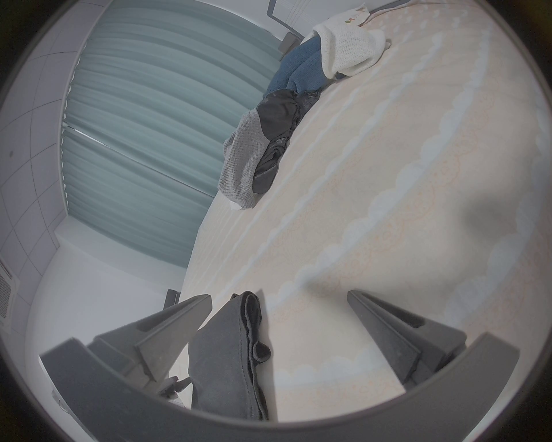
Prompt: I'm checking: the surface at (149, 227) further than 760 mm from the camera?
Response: Yes

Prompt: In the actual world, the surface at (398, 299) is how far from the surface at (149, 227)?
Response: 2464 mm

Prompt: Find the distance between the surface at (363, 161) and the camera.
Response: 117 mm

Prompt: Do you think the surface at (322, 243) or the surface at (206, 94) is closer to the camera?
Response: The surface at (322, 243)

